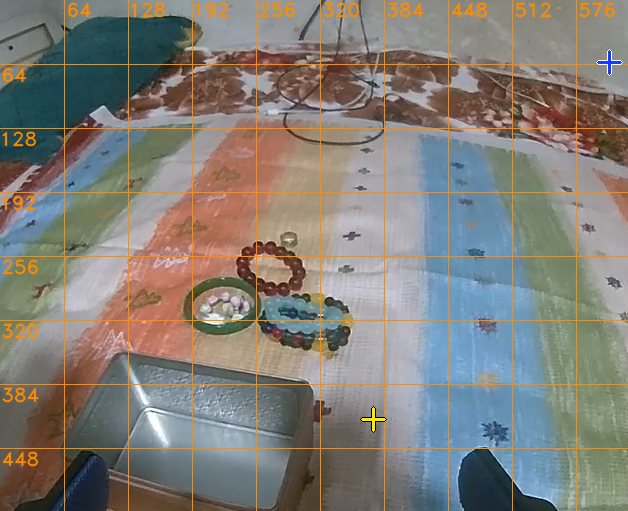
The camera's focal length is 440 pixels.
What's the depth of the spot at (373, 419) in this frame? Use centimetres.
That's 31 cm.
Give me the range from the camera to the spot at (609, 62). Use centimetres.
I'd say 86 cm.
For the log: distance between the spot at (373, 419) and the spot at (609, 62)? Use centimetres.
That's roughly 110 cm.
